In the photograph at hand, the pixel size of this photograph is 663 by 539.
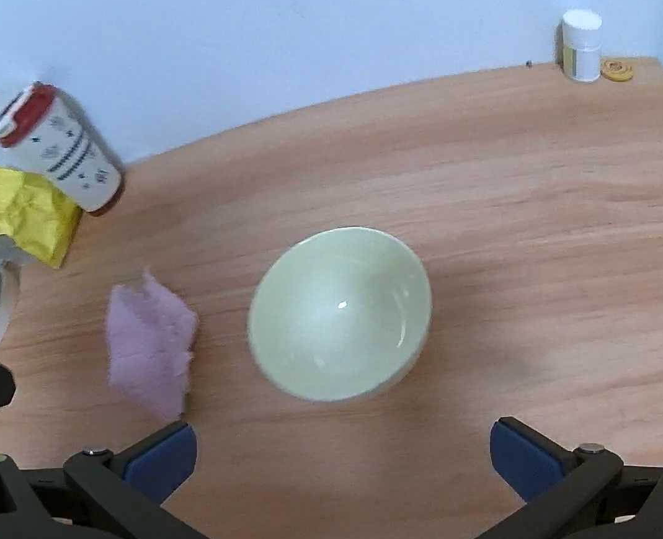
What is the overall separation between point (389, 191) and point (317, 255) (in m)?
0.13

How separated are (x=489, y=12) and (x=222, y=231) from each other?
0.34 meters

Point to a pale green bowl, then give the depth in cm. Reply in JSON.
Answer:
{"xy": [340, 315], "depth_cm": 31.4}

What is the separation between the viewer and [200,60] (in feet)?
1.43

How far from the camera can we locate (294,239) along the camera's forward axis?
0.41 meters

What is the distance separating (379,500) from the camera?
0.28 meters

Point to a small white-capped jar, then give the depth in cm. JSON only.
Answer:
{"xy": [583, 46], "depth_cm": 35.6}

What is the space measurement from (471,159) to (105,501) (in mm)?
391

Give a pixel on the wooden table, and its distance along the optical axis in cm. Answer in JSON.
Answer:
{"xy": [566, 234], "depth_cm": 33.1}

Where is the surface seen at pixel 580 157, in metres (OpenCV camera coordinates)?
(0.217, -0.104, 0.359)

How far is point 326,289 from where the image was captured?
0.31 metres

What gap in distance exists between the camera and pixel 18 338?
0.48 m

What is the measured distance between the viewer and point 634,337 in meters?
0.28

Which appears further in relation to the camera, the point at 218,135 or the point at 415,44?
the point at 218,135

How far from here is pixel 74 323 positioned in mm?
459

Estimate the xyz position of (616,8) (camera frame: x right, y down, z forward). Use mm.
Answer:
(279, -273, 346)

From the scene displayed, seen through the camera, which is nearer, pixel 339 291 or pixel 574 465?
pixel 574 465

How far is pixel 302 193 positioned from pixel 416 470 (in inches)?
10.55

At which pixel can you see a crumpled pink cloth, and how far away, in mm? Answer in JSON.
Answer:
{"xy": [149, 341], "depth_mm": 352}

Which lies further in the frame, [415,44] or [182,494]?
[415,44]

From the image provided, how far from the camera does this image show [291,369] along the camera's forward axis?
291 millimetres
